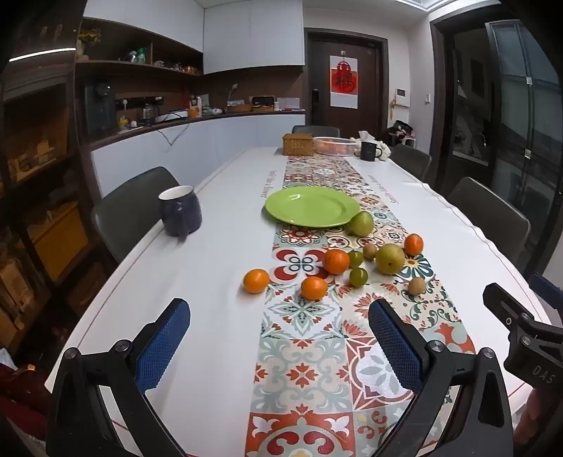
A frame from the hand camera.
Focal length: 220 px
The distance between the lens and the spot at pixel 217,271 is 13.1 inches.
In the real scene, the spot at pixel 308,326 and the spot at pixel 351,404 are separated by 4.3 inches, point to point.
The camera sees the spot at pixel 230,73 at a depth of 68.4 inches.
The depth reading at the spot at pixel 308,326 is 9.6 inches.
